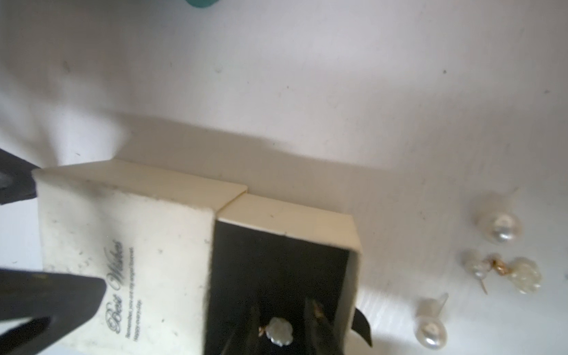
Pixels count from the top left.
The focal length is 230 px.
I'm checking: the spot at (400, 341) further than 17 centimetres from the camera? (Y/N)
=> N
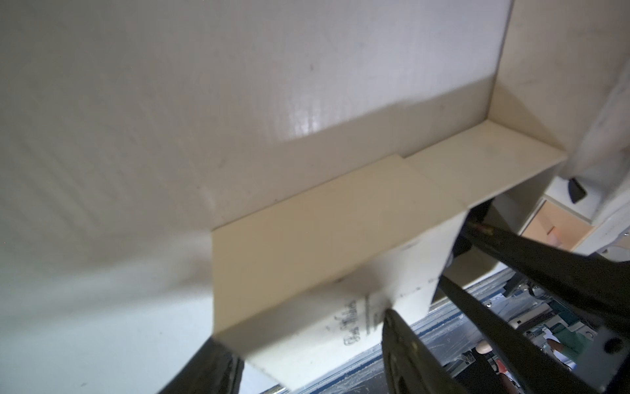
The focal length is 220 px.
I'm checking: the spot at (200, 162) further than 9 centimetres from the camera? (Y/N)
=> N
